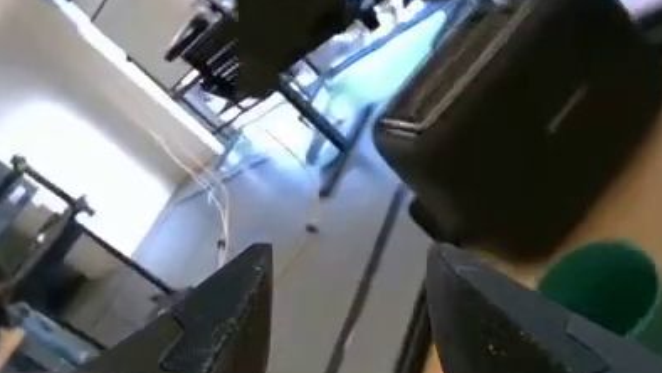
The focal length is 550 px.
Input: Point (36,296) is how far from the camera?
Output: Approximately 294.8 cm.
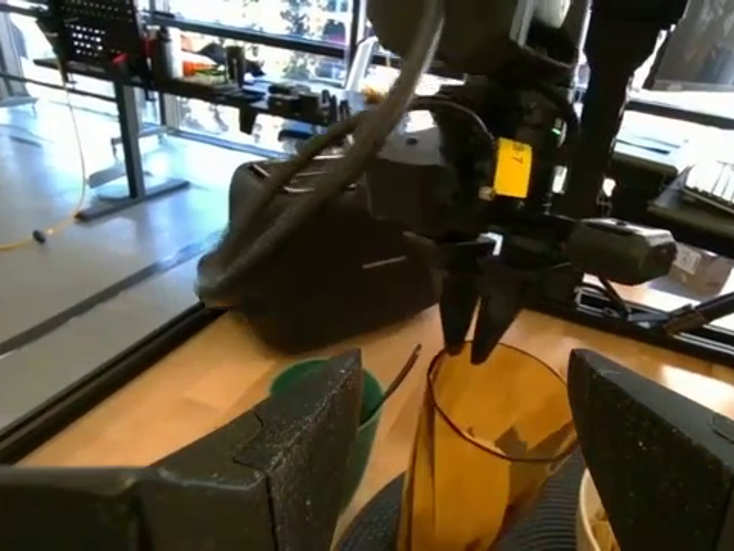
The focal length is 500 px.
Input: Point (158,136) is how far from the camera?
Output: Approximately 407.9 cm.
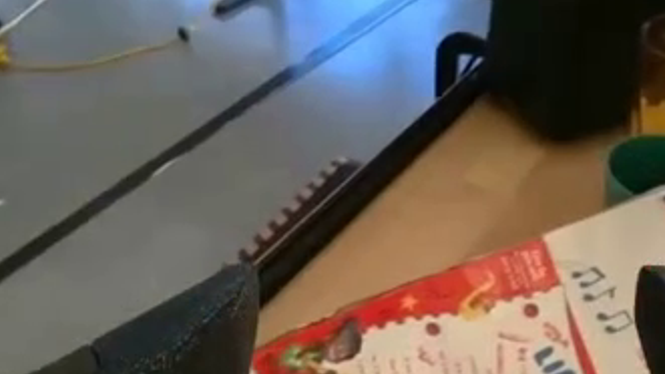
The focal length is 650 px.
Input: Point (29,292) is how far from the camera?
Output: Approximately 174.0 cm.
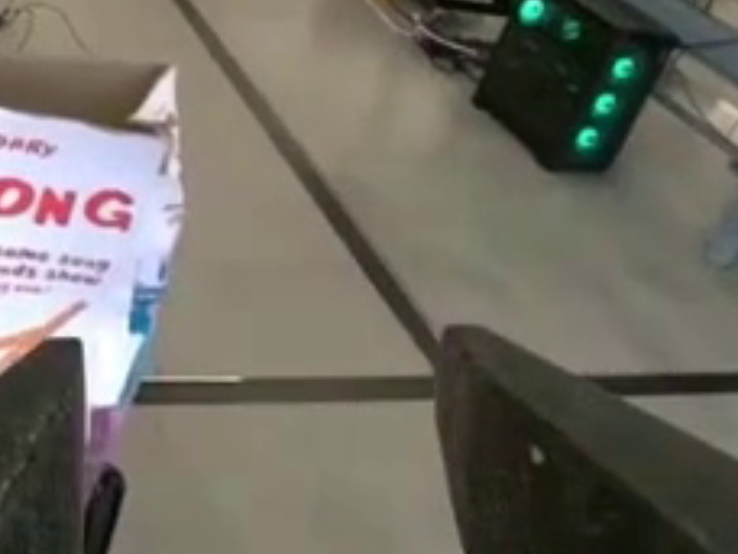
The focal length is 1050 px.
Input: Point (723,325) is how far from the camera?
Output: Approximately 307.6 cm.
